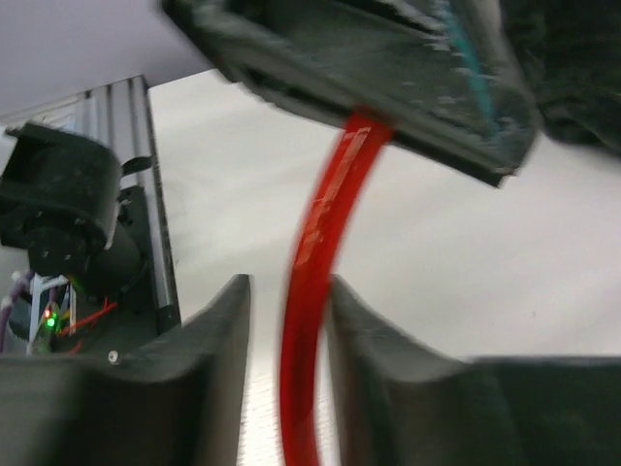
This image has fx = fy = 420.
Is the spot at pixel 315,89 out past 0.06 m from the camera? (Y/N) Y
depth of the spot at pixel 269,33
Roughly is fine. 0.10 m
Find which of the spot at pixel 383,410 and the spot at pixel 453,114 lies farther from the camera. the spot at pixel 453,114
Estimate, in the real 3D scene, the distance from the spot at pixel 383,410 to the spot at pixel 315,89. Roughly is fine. 0.08 m
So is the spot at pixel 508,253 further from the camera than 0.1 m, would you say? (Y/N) Y
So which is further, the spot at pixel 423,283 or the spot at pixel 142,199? the spot at pixel 142,199
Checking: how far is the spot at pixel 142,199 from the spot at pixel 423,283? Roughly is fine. 0.29 m
